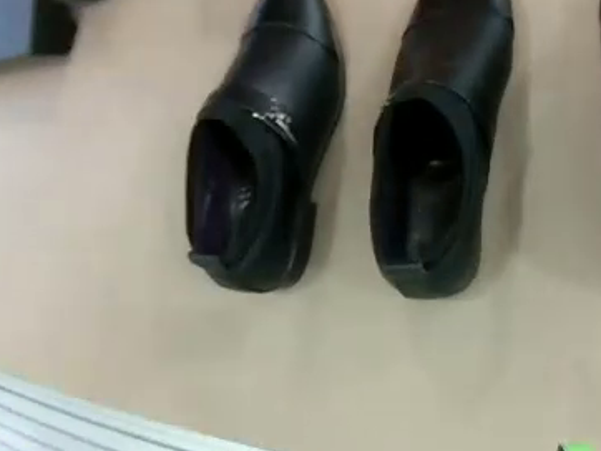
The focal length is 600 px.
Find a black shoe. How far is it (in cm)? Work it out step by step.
Position in the image: (419, 169)
Opposite edges: (383, 113), (493, 130)
Span in pixels = √((493 - 383)² + (130 - 113)²) = 111 px
Physical span ≈ 7.1 cm
Depth = focal length · physical span / span in pixels = 600 · 7.1 / 111 = 38.4 cm
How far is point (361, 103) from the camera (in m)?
0.47
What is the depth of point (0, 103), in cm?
63.4
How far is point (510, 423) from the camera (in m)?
0.42
